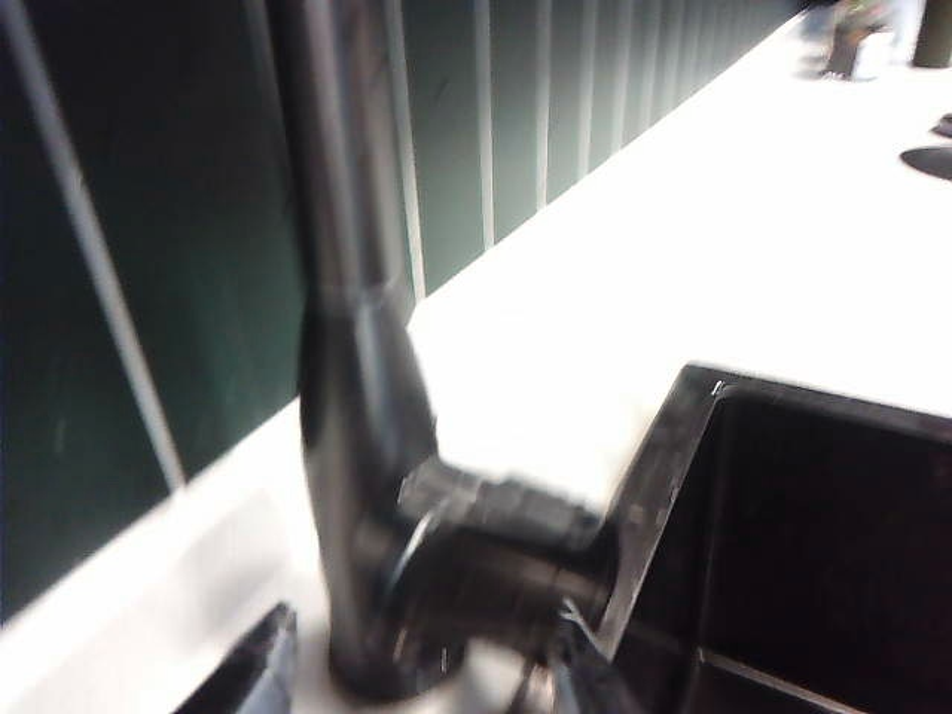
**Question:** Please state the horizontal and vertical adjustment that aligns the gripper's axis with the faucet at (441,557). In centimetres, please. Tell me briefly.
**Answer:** Move the gripper 0.4cm to the left and 5.2cm down.

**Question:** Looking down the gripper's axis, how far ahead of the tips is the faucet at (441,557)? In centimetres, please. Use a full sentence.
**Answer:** Counting only the direction the gripper points, the faucet at (441,557) is ahead of the jaw tips by 6.4cm.

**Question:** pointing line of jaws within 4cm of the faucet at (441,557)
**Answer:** No

